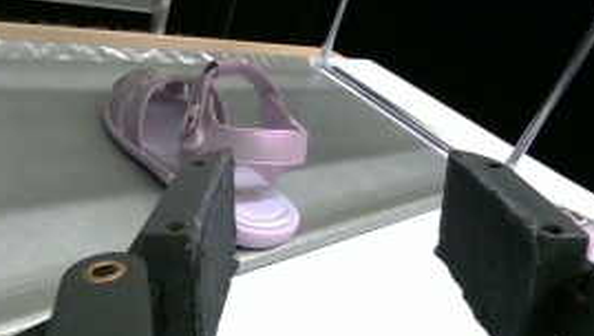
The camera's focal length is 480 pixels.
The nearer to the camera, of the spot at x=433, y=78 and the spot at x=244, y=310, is the spot at x=244, y=310.
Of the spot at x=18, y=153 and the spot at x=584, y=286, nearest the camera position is the spot at x=584, y=286.
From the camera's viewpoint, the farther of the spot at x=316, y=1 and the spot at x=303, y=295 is the spot at x=316, y=1.
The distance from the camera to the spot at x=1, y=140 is 27 centimetres.
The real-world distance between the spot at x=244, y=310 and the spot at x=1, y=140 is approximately 17 centimetres.
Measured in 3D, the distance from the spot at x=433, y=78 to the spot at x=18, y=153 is 138 centimetres.
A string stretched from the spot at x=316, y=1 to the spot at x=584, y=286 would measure 170 centimetres.
